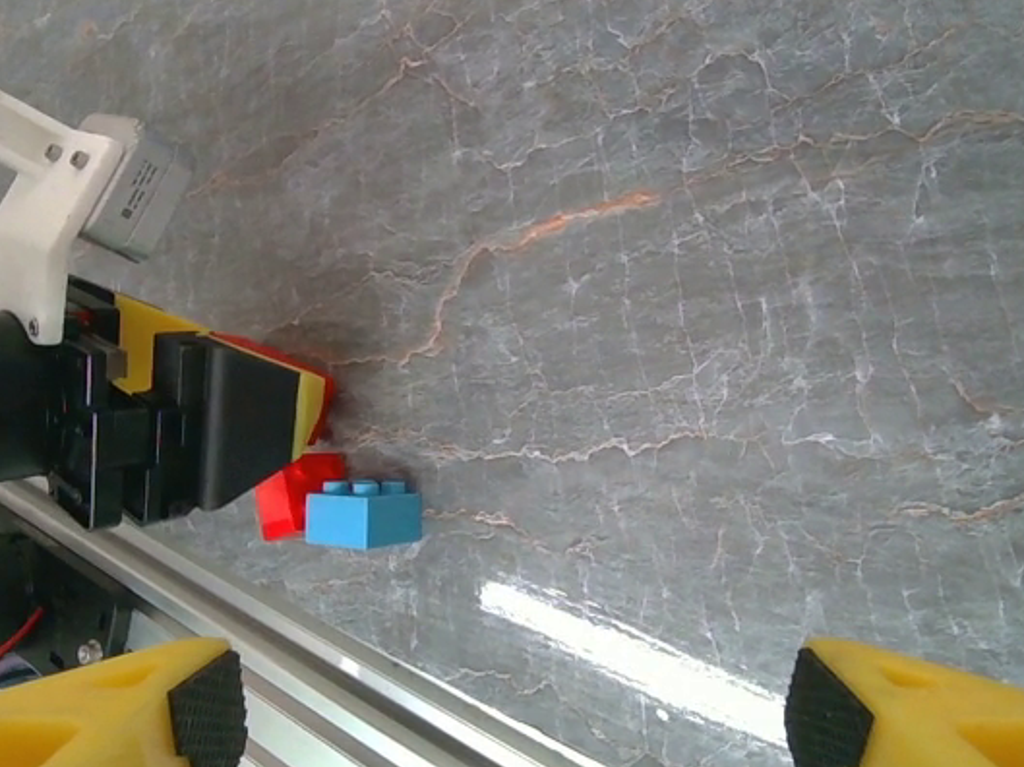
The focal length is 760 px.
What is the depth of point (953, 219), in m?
0.209
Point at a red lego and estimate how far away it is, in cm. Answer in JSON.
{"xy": [281, 494], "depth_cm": 29.9}
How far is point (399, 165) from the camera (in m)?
0.319
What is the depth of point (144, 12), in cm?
43.2
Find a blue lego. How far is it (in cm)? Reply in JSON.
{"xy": [362, 514], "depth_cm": 27.7}
